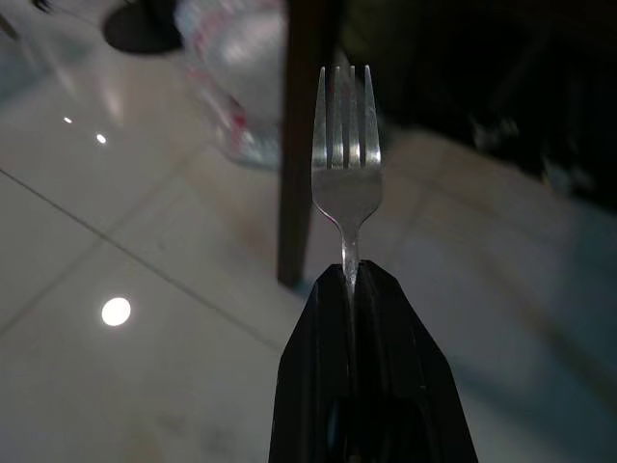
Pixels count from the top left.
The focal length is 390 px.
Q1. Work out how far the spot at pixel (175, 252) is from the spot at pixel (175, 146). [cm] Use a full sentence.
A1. The spot at pixel (175, 146) lies at a distance from the spot at pixel (175, 252) of about 30 centimetres.

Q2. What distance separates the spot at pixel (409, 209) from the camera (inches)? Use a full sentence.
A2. The camera is separated from the spot at pixel (409, 209) by 37 inches.

